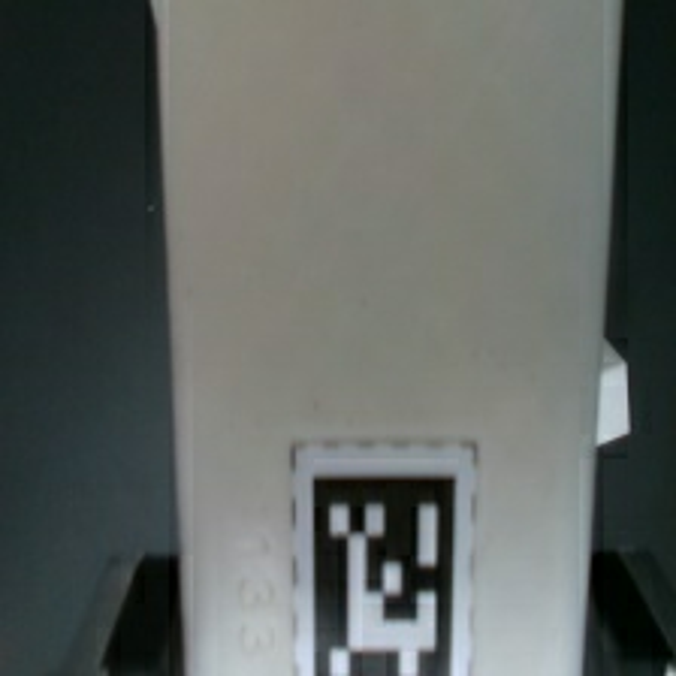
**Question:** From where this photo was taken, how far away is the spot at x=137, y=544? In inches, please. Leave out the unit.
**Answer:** 10.6

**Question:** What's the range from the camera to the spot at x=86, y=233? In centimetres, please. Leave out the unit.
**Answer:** 23.7

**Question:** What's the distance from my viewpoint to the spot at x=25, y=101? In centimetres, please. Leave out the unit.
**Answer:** 22.6

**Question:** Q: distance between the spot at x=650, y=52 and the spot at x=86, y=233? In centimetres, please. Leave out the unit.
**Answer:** 27.4

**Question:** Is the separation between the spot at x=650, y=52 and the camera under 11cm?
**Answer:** No.

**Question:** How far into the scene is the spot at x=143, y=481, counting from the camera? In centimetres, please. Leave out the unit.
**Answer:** 26.2

